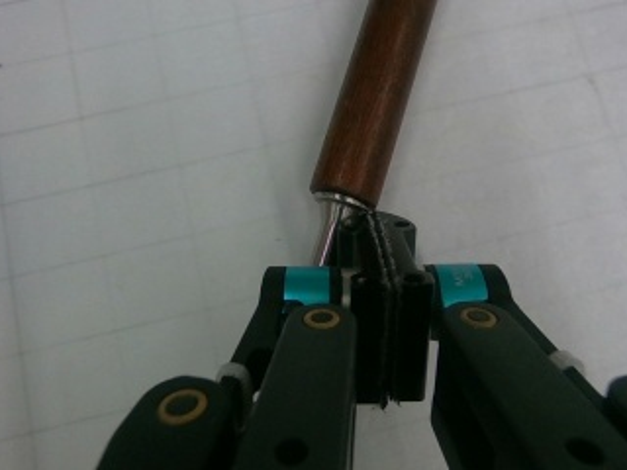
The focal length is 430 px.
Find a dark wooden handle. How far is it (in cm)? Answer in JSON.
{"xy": [359, 143], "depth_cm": 9.8}
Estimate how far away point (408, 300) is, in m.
0.072
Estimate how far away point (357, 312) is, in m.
0.074
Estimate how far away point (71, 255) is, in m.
0.110
